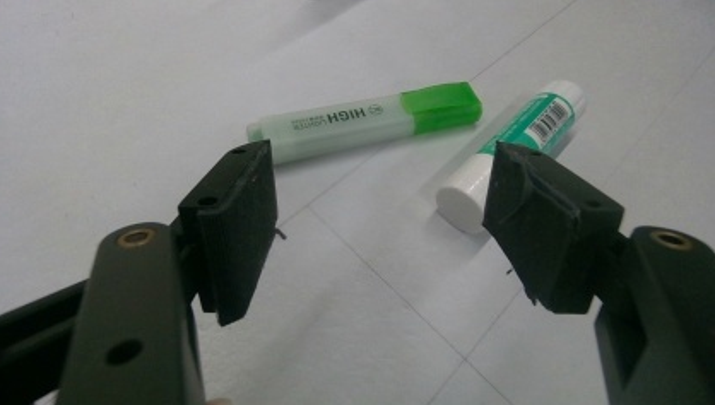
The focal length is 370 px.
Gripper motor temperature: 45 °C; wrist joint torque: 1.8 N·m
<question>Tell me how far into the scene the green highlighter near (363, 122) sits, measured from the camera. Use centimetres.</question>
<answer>18.3 centimetres from the camera.</answer>
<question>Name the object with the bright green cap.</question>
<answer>A highlighter</answer>
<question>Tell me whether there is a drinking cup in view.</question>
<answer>No, there is no cup.</answer>
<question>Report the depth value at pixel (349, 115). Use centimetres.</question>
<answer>I'd estimate 18.3 centimetres.</answer>
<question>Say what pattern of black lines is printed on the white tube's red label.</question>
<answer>The label is teal-green rather than red, and the black lines on it are a barcode.</answer>
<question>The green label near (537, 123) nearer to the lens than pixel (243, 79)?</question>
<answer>Yes.</answer>
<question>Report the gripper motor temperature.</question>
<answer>45 °C</answer>
